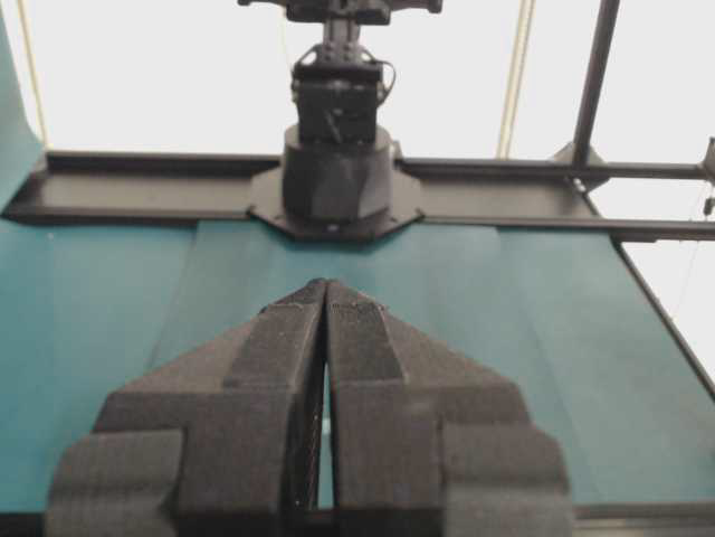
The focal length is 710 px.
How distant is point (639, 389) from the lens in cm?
57.8

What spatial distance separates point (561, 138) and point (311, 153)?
1.575 ft

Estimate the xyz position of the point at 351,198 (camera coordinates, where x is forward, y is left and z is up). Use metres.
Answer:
(0.788, -0.008, 0.072)

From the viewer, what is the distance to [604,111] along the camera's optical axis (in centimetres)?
102.9

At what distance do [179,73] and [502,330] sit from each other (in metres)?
0.62

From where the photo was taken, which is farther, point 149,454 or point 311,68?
point 311,68

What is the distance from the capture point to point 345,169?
0.77 meters

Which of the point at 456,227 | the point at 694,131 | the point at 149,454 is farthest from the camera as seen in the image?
the point at 694,131

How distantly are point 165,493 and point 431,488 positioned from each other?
32 millimetres

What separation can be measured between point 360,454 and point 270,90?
0.97m

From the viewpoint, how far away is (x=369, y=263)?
2.432ft

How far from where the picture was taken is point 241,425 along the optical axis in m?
0.09

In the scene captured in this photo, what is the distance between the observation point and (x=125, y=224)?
80.9 centimetres

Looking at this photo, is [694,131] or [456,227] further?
[694,131]

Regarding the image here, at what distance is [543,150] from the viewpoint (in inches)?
42.60

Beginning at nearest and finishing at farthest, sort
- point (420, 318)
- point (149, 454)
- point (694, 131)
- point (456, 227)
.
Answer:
point (149, 454)
point (420, 318)
point (456, 227)
point (694, 131)

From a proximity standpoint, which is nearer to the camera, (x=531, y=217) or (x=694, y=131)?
(x=531, y=217)

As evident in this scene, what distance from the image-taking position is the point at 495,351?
0.61 meters

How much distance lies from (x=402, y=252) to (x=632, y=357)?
25.6 cm

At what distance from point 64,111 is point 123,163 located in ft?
0.53

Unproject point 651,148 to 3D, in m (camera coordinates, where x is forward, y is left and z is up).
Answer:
(1.047, -0.454, 0.171)

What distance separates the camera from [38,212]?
809 millimetres

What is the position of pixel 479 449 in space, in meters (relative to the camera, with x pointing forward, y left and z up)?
(0.088, -0.017, -0.023)
